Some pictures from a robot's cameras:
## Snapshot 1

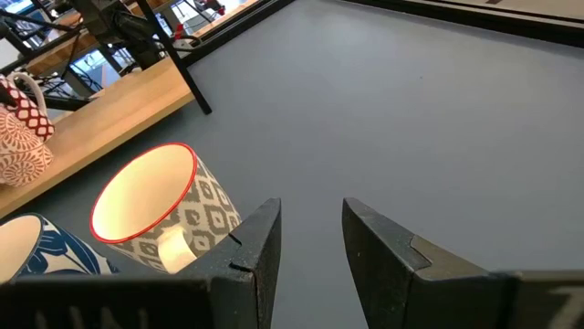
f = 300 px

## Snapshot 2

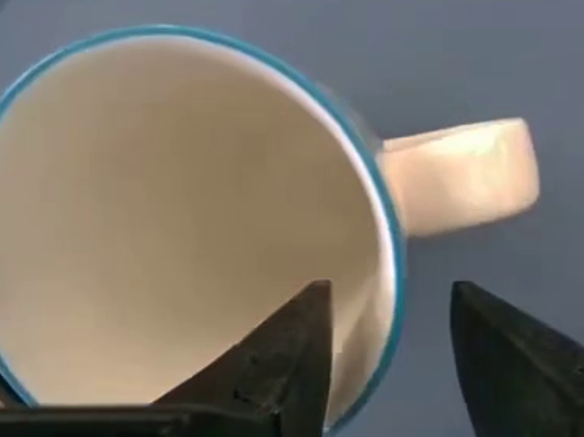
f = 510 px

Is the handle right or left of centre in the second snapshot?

Right

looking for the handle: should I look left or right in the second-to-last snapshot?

Left

